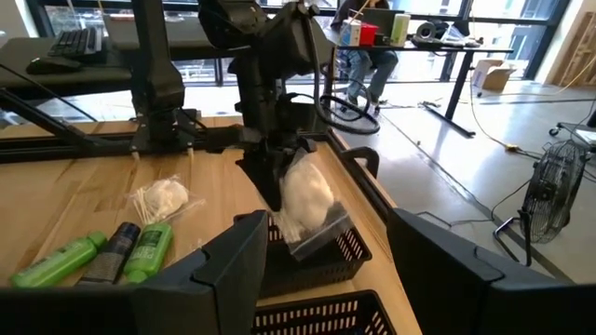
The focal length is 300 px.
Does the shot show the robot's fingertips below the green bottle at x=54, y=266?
no

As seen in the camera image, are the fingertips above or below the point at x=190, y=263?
above

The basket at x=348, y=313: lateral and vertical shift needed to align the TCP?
3.6cm to the right, 19.9cm down

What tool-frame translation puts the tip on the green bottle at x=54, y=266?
30.8cm to the left, 18.0cm down, 19.6cm forward

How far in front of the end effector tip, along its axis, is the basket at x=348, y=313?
approximately 14.7cm

